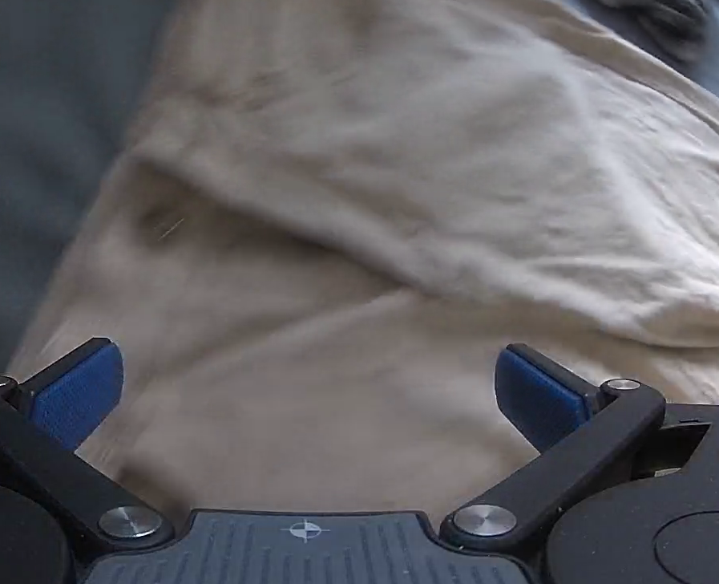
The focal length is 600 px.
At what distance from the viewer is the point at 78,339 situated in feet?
0.704

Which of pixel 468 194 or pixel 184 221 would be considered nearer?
pixel 184 221

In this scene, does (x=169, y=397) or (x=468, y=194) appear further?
(x=468, y=194)

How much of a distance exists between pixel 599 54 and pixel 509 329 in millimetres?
247

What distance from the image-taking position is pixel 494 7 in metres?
0.367

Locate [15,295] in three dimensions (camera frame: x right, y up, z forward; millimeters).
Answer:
(-142, -5, 222)

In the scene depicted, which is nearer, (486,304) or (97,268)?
(97,268)

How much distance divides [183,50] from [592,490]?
0.909 ft

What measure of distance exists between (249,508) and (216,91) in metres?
0.191

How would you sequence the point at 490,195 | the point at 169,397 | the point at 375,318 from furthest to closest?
1. the point at 490,195
2. the point at 375,318
3. the point at 169,397

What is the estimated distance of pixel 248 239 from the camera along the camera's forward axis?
0.842 feet

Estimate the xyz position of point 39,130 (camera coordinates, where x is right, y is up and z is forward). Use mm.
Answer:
(-150, 73, 246)

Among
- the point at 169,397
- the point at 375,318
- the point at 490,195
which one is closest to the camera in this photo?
the point at 169,397

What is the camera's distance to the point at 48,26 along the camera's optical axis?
10.32 inches

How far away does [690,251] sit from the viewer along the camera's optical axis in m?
0.348

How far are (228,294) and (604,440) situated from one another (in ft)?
0.612

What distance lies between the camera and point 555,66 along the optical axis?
1.167ft

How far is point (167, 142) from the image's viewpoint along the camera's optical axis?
256 mm

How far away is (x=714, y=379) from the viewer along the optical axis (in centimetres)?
32.8

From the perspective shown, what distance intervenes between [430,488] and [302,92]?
0.657 feet

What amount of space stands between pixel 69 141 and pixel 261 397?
0.147m

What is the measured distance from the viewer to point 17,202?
0.232 meters

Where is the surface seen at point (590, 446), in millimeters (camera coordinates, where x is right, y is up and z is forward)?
(34, -24, 83)
